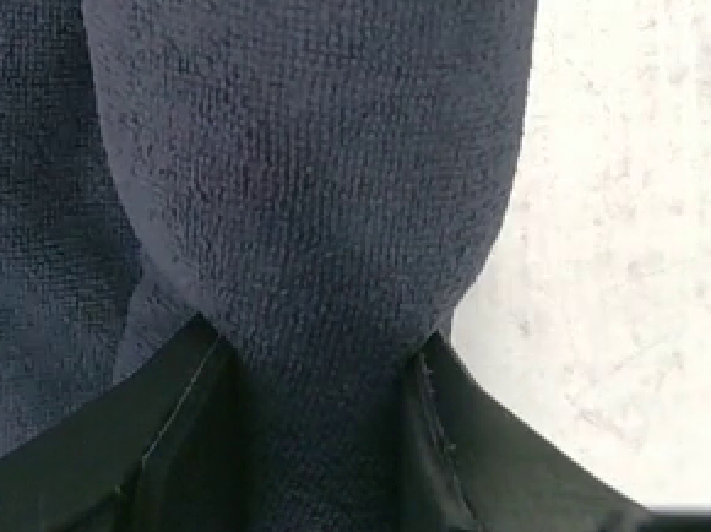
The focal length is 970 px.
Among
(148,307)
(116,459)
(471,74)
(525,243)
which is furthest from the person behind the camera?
(525,243)

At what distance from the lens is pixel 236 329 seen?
121 millimetres

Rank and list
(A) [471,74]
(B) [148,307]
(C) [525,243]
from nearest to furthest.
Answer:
(A) [471,74]
(B) [148,307]
(C) [525,243]

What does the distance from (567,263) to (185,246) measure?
92 millimetres

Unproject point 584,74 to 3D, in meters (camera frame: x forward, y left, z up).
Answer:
(0.171, -0.041, 0.034)

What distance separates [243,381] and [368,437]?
1.8 cm

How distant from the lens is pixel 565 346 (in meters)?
0.194

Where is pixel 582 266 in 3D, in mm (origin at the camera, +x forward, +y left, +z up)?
(187, -44, 0)

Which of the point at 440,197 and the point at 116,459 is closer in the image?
the point at 116,459

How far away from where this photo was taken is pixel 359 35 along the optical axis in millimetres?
105

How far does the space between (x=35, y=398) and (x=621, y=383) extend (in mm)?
115

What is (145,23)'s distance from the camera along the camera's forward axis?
0.356 ft

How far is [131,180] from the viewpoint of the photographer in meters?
0.120

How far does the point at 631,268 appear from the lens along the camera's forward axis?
19.0 centimetres

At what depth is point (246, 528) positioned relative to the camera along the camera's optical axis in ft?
0.428

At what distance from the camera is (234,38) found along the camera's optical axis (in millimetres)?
105

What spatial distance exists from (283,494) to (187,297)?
2.9cm

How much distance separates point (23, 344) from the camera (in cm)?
15.6

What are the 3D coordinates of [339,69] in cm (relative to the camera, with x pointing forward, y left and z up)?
(10.6, 0.2, 2.2)

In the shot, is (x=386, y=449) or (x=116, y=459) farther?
(x=386, y=449)

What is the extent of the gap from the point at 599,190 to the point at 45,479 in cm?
12.7

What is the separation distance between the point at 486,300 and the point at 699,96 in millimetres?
55
